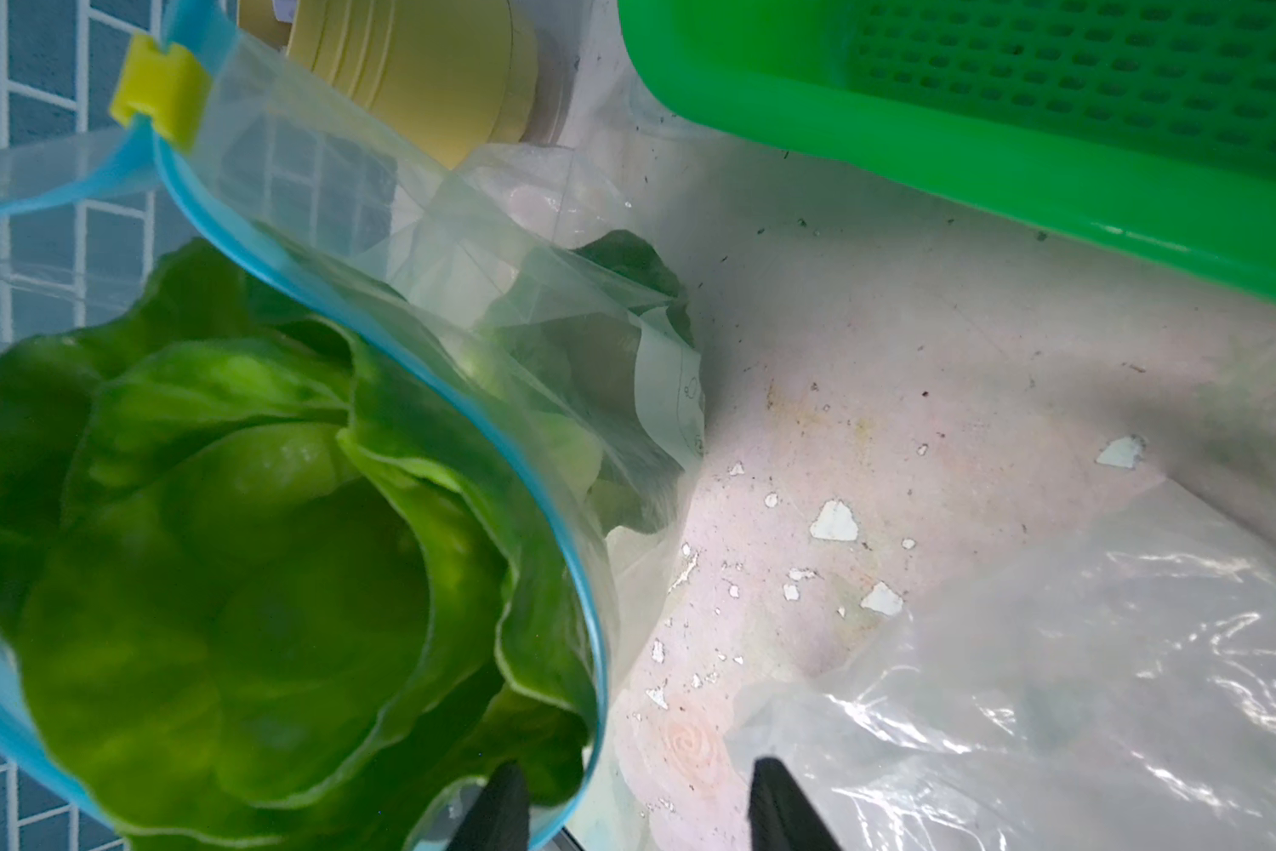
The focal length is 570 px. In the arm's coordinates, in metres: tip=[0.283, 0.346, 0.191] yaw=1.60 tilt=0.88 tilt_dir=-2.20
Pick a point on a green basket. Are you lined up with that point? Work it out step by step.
Green basket: pixel (1169, 90)
Where the gripper would land if lowered straight down: (941, 609)
Gap right in the image ~ 0.067 m
Gap up in the image ~ 0.157 m
Image right, in the arm's axes = (cos(yaw), sin(yaw)) = (cos(1.60), sin(1.60)) = (-0.029, 1.000)
Image up, in the arm's axes = (-sin(yaw), cos(yaw)) = (-1.000, -0.029)
Move = gap right * image right + gap up * image up = 0.067 * (-0.029, 1.000) + 0.157 * (-1.000, -0.029) = (-0.159, 0.062) m
New position = tip + move = (0.283, 0.346) + (-0.159, 0.062) = (0.124, 0.408) m
Distance to move = sqrt((-0.159)**2 + 0.062**2) = 0.171 m
Lined up (within 0.02 m)? 0.171 >= 0.02, so no
